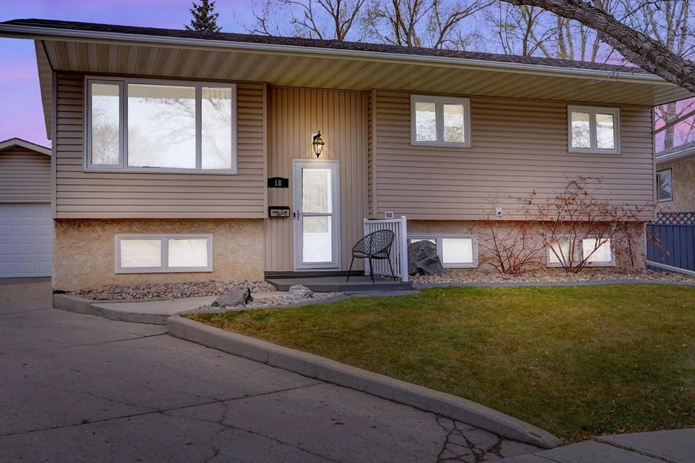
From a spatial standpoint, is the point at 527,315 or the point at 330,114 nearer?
the point at 527,315

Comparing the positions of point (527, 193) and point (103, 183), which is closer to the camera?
point (103, 183)

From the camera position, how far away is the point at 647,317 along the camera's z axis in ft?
25.4

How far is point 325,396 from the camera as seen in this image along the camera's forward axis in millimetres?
5153

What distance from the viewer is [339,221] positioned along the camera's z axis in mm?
12030

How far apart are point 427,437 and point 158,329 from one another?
14.5 feet

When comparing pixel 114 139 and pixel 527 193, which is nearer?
pixel 114 139

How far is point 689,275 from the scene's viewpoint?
13083mm

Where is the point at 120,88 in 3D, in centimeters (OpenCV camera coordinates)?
(-384, -243, 1062)

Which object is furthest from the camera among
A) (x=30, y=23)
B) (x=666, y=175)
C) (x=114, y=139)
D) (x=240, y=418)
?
(x=666, y=175)

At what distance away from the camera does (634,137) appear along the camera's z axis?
13765mm

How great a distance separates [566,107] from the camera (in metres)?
13.3

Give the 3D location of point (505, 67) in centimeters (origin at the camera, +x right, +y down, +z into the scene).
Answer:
(272, -284, 1115)

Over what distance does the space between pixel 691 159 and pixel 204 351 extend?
15869mm

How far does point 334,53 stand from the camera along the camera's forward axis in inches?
404

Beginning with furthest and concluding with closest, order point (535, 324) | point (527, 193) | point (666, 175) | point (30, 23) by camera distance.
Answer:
point (666, 175) > point (527, 193) > point (30, 23) > point (535, 324)

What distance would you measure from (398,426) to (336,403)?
646 mm

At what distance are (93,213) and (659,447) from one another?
29.2ft

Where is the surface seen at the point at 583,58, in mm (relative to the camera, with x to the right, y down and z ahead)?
(8489, -6235, 23417)

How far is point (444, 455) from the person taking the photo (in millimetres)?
3974

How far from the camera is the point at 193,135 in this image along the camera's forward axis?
36.1 ft

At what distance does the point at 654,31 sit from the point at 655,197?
4.14m

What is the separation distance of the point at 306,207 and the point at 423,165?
239cm
